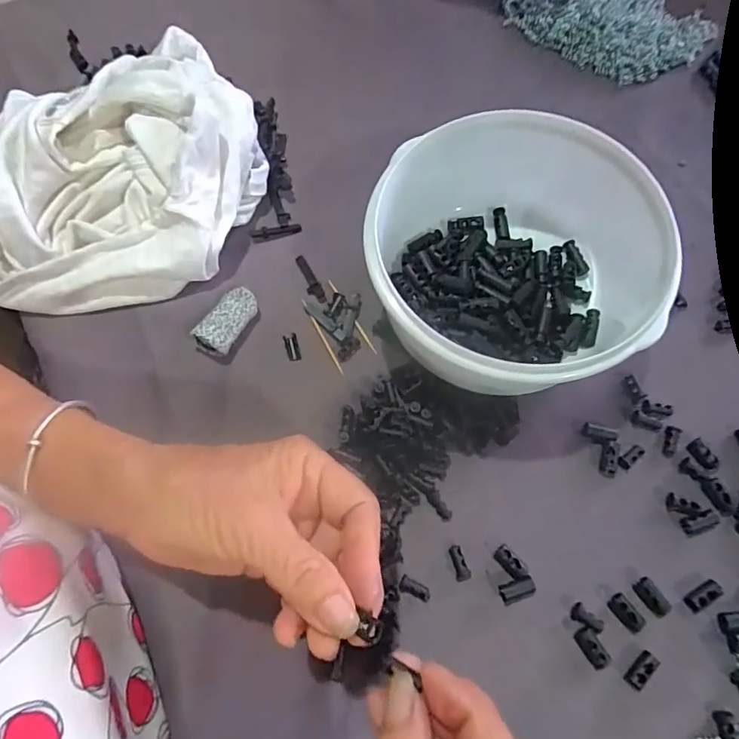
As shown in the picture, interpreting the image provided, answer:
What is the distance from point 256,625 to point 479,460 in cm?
15.6

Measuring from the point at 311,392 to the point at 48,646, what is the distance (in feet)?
0.575

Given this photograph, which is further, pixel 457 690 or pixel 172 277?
pixel 172 277

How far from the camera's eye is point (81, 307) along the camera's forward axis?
1.094 feet

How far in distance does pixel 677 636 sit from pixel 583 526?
69 millimetres

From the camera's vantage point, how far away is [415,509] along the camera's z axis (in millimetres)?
291

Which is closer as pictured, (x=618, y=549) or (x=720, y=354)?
(x=618, y=549)

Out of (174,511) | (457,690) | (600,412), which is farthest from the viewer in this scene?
(600,412)

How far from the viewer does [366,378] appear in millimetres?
315

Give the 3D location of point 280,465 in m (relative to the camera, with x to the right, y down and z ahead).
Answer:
(-0.040, 0.043, 0.223)

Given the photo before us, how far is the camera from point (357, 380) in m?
0.315

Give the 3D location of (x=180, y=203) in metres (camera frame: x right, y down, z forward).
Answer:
(-0.118, -0.104, 0.312)

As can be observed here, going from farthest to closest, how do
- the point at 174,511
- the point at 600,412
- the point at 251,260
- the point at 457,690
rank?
1. the point at 251,260
2. the point at 600,412
3. the point at 174,511
4. the point at 457,690

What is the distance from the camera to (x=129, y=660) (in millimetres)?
250

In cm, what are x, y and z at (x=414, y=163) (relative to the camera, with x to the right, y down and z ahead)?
(2.7, -12.5, 30.3)

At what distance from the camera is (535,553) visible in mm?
285

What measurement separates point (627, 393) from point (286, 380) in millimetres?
213

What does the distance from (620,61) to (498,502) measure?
349mm

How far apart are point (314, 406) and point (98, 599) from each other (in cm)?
14.7

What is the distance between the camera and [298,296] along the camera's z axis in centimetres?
34.1

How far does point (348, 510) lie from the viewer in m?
0.225

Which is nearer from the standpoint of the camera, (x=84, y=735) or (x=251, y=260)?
(x=84, y=735)

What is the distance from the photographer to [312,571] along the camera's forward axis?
0.197m
